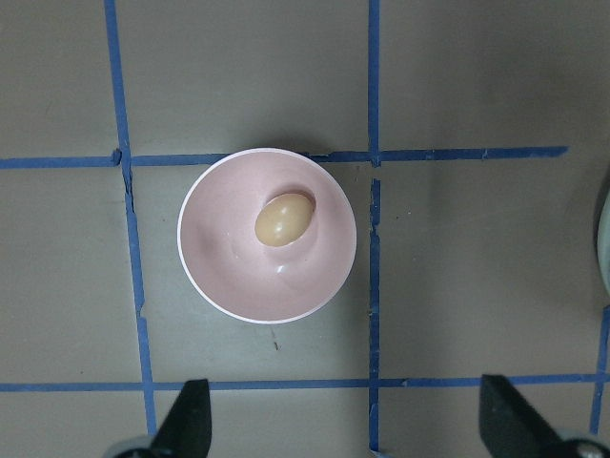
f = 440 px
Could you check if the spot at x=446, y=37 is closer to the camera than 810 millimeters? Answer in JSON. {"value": true}
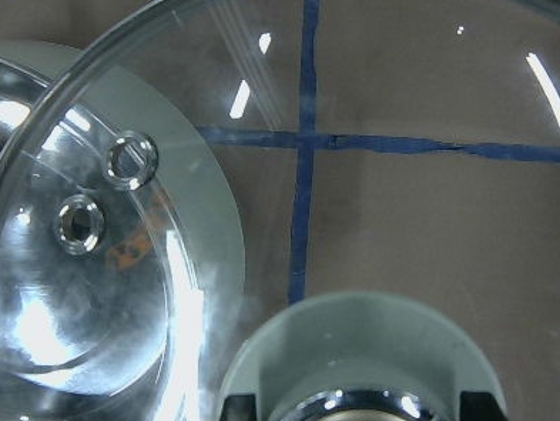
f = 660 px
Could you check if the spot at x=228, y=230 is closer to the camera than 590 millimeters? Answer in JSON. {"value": true}
